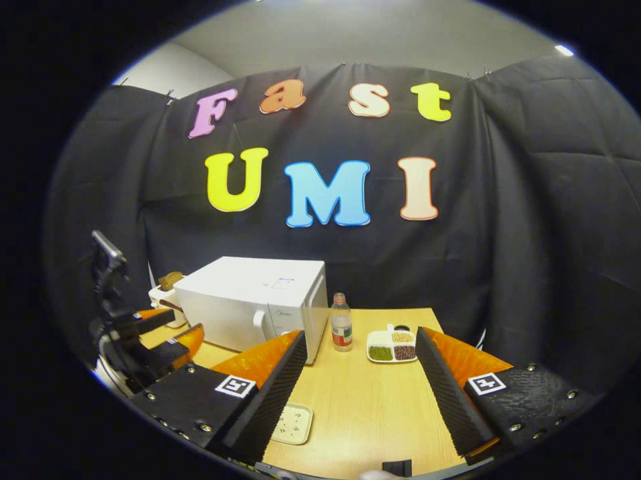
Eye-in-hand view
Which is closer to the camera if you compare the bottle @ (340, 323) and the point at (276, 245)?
bottle @ (340, 323)
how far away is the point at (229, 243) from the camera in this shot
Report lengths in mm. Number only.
949
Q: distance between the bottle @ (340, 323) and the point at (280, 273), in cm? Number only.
24.1
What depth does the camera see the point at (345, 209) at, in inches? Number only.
33.7
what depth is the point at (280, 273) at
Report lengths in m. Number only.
0.627
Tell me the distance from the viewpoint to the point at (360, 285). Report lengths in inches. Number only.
34.6
